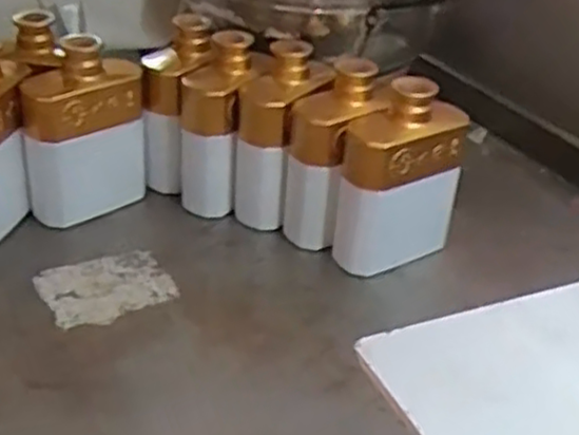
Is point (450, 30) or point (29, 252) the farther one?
point (450, 30)

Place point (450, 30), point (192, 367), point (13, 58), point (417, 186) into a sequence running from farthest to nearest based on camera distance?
point (450, 30) → point (13, 58) → point (417, 186) → point (192, 367)

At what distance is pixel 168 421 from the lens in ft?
1.71

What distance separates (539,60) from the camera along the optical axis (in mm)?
834

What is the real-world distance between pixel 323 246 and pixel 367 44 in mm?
217

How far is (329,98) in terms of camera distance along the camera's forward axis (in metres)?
0.64

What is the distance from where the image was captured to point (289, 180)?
2.202ft

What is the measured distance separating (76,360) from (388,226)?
0.905 ft

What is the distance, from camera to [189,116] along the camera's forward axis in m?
0.70

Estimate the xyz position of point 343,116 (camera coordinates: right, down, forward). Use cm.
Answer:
(4.4, -8.3, 63.1)

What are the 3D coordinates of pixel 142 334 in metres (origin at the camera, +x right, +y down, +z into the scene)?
(-0.117, 0.093, 0.600)

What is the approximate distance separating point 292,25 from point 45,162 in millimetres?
286

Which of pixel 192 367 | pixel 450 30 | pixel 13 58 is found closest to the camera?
pixel 192 367

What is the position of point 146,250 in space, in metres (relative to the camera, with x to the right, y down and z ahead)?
(-0.130, 0.030, 0.682)

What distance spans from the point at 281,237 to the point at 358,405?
220 millimetres

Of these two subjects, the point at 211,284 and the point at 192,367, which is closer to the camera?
the point at 192,367

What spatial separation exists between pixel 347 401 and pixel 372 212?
0.545 ft

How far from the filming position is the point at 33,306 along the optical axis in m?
0.61

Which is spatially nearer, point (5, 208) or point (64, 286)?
point (64, 286)

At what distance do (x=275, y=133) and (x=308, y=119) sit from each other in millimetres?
39

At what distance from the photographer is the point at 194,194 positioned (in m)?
0.73

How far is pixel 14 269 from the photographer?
25.78 inches

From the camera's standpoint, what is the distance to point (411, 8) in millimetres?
765
